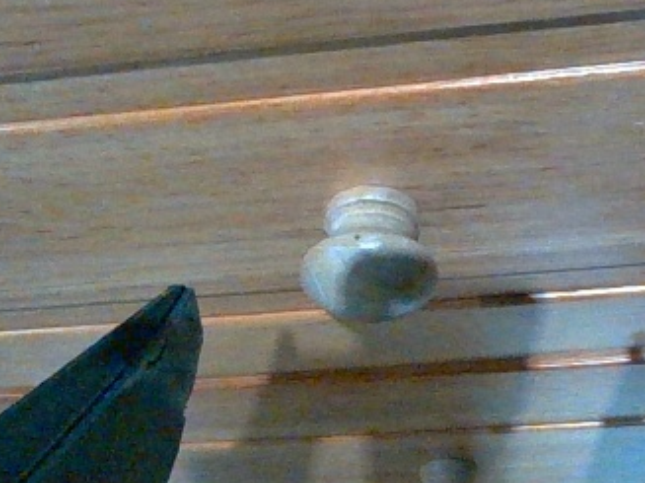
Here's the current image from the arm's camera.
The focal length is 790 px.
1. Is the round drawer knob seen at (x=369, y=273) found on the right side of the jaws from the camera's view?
Nope.
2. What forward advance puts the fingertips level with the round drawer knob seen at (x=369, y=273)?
2.4 cm.
